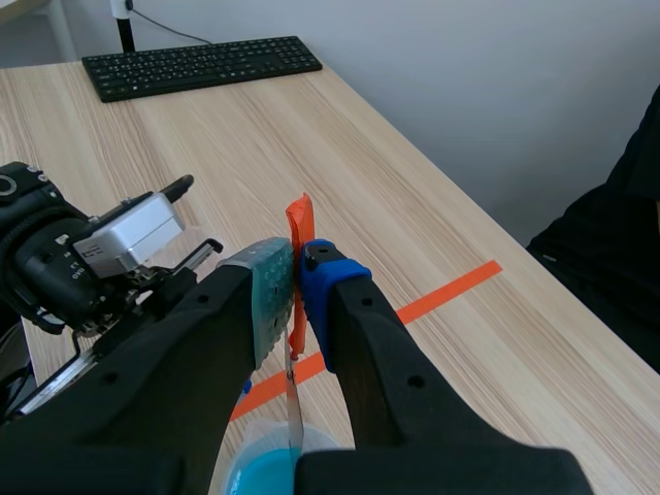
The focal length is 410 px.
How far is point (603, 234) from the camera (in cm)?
74.5
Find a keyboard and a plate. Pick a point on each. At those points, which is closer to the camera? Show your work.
Keyboard: pixel (201, 64), depth ≈ 71.6 cm
Plate: pixel (264, 474), depth ≈ 32.6 cm
Depths: 32.6 < 71.6
Answer: plate
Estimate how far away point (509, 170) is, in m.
1.02
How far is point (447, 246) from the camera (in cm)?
56.2
